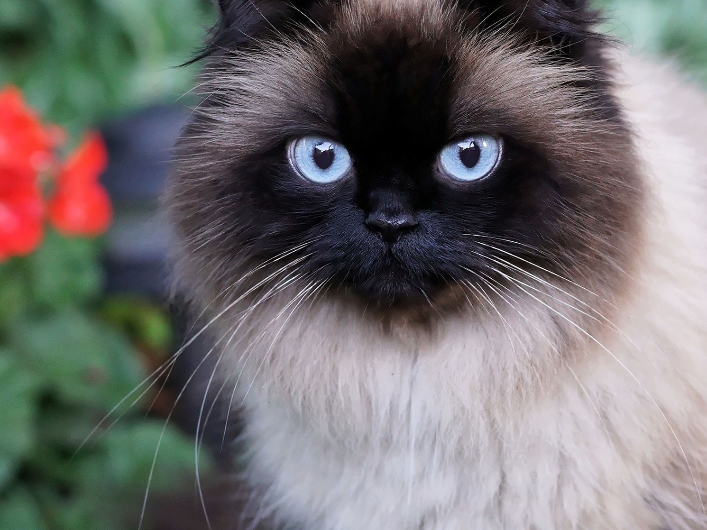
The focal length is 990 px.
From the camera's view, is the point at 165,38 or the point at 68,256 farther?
the point at 165,38

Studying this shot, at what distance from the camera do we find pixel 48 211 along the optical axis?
7.69 feet

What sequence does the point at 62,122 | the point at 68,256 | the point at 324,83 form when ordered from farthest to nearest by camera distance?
the point at 62,122 → the point at 68,256 → the point at 324,83

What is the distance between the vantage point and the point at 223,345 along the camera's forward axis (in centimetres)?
146

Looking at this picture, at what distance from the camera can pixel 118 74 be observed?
312cm

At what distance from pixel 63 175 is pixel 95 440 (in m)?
0.68

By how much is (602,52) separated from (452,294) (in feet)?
1.28

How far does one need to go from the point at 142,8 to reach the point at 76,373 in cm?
145

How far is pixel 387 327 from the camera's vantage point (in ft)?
4.39

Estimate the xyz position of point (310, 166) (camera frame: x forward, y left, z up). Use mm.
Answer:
(1285, 56, 128)

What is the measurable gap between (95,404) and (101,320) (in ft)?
1.12

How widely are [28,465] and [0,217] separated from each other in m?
0.67

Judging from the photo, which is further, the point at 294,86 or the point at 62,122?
the point at 62,122

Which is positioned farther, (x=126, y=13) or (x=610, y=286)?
(x=126, y=13)

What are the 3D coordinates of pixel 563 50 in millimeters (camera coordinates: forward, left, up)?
(1329, -273, 280)

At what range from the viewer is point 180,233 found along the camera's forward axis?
1.42 meters

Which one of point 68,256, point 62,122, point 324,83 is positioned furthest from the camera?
point 62,122

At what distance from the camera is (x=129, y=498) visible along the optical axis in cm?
217

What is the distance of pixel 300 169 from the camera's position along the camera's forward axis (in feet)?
4.24

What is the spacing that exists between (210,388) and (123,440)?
2.05ft

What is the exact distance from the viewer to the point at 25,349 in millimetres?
2362

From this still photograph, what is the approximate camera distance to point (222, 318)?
1.43 meters

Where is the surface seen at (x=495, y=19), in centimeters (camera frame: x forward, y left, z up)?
(131, -18, 32)
